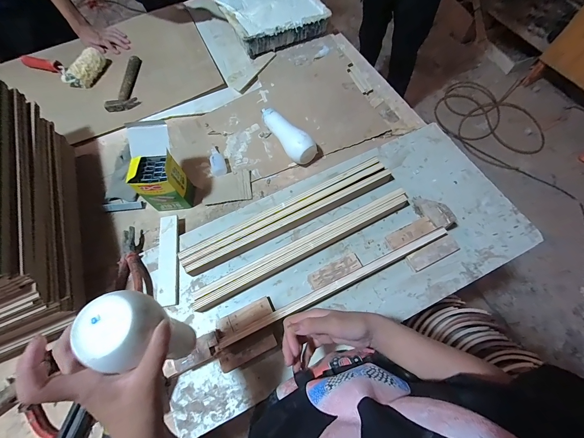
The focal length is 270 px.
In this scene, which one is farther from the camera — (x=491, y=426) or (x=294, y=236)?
(x=294, y=236)

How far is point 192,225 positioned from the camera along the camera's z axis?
61.7cm

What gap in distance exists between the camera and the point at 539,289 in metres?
1.295

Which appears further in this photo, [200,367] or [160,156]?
[160,156]

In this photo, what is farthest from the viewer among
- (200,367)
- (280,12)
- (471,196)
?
(280,12)

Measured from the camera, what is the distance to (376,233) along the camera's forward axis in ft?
1.857

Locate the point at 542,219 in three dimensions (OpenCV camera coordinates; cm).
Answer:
(135.4, 0.1, 148.0)

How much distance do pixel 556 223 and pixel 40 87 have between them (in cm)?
228.1

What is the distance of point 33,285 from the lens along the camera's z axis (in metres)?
0.409

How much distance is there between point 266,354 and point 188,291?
0.193 metres

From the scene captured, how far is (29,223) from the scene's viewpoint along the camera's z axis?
0.458m

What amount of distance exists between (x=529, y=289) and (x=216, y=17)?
1769mm

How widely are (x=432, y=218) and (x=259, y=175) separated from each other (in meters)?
0.393

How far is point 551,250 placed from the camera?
1.384m

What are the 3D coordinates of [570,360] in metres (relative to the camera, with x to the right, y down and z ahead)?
(1.231, 0.625, 1.209)

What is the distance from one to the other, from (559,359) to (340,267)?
54.77 inches

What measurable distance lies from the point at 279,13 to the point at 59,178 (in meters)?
0.730

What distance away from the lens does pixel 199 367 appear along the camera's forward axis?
474 mm

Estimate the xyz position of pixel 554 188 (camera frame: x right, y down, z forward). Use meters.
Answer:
(1.459, -0.171, 1.521)

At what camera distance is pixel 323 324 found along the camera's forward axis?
1.097ft

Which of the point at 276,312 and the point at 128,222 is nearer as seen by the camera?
the point at 276,312

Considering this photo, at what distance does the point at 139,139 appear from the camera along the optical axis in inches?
21.12

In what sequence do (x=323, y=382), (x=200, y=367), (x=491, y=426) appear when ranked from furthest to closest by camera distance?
(x=200, y=367), (x=323, y=382), (x=491, y=426)
